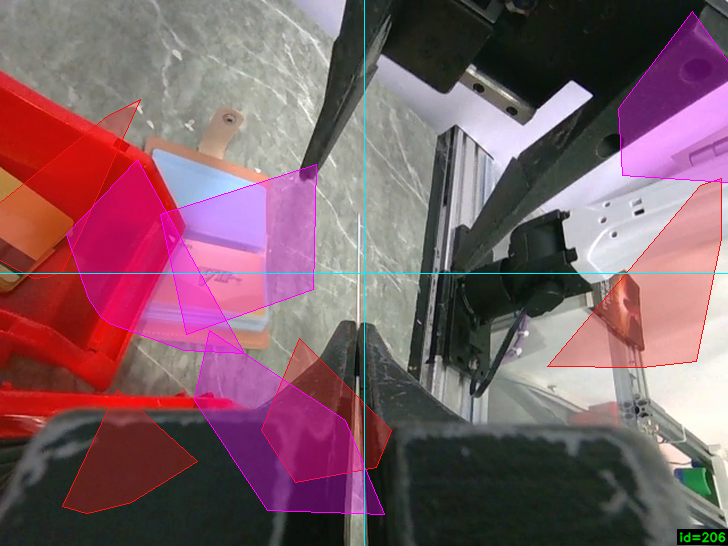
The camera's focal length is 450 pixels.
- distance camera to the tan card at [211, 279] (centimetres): 32.2
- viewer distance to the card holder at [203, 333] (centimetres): 31.3
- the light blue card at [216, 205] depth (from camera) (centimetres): 35.2
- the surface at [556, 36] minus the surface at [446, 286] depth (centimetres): -36.1
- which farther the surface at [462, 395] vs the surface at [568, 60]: surface at [462, 395]
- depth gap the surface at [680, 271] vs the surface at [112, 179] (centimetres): 80.9
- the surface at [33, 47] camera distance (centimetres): 31.3
